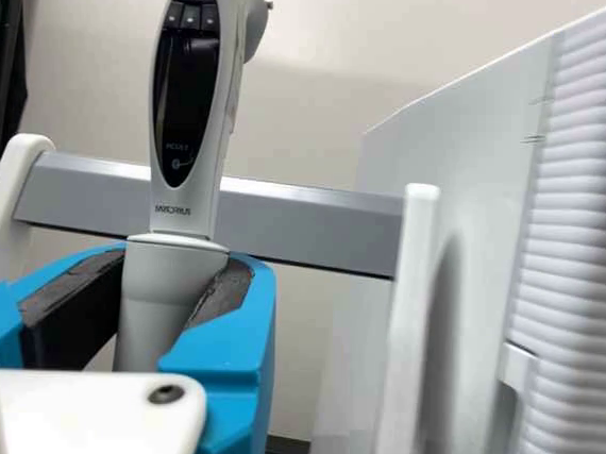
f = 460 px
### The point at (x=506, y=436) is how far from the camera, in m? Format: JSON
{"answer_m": 0.219}

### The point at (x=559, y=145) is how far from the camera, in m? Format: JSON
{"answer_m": 0.213}

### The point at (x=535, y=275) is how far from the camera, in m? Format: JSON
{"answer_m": 0.216}

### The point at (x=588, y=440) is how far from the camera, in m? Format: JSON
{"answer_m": 0.194}

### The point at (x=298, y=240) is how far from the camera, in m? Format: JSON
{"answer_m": 0.282}

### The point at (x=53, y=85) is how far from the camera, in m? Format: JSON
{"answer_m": 1.071}

